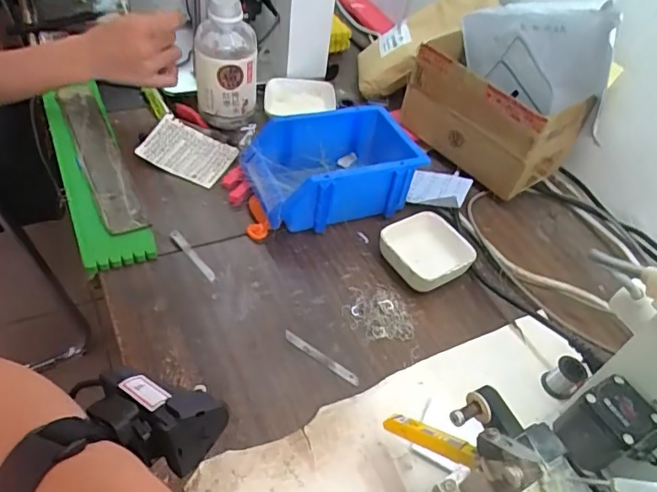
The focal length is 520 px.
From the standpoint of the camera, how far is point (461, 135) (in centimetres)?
69.4

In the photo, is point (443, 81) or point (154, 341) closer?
point (154, 341)

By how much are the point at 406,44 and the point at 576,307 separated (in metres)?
0.471

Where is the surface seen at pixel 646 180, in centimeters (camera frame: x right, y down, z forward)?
(38.0, -7.8, 62.3)

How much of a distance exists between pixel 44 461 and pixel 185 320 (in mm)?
256

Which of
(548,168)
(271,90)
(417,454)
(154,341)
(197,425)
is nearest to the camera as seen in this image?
(197,425)

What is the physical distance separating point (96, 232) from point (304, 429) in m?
0.288

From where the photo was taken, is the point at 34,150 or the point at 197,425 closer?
the point at 197,425

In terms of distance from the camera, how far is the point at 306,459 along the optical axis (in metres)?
0.407

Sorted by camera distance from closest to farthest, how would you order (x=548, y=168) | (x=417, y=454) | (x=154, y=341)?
(x=417, y=454)
(x=154, y=341)
(x=548, y=168)

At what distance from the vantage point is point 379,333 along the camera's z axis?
506 millimetres

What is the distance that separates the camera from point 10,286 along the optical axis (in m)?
1.334

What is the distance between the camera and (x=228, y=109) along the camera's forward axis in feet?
2.257

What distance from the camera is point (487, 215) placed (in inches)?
25.92

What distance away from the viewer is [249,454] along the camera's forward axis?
409 millimetres

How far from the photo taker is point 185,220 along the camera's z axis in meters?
0.583

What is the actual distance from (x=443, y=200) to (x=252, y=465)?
14.84 inches

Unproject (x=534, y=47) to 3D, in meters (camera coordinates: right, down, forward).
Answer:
(0.250, -0.241, 0.633)

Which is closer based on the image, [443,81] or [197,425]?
[197,425]

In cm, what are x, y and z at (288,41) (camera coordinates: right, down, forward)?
(-5.7, -29.5, 75.2)

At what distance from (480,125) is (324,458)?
18.05 inches

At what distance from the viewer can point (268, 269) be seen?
0.548 metres

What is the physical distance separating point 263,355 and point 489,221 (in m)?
0.345
